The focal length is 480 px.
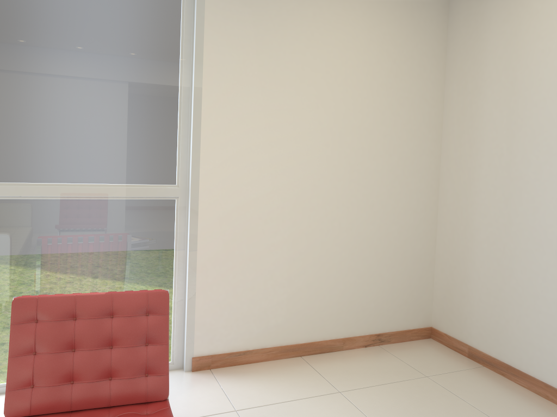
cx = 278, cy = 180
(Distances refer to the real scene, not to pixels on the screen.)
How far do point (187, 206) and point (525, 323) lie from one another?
2429mm

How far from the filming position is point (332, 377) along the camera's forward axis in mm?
3299

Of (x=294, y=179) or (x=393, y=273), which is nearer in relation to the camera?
(x=294, y=179)

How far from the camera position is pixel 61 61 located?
9.62 ft

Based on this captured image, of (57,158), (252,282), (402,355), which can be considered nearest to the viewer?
(57,158)

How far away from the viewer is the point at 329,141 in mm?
3617

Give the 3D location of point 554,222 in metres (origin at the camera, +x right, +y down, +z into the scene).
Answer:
(1.77, 0.27, 3.08)

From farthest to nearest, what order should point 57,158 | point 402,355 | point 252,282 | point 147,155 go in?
point 402,355 → point 252,282 → point 147,155 → point 57,158

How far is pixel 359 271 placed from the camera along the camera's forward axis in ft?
12.4

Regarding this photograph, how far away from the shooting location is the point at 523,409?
2.96 metres

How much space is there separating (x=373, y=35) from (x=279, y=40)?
793mm

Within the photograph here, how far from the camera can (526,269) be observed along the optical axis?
129 inches

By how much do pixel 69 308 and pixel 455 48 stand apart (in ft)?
11.1

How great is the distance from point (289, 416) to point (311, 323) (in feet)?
3.07

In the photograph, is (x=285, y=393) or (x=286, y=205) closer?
(x=285, y=393)

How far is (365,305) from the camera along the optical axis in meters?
3.83

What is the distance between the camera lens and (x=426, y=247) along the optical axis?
4041mm

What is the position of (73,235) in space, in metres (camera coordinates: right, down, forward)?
(-1.29, 0.35, 3.02)

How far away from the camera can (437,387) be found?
3.20 metres

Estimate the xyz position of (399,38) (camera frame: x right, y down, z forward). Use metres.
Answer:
(0.96, -1.12, 3.81)

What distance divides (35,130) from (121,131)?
0.49 metres

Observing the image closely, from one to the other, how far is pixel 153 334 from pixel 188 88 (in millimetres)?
1645

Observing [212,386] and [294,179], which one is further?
[294,179]
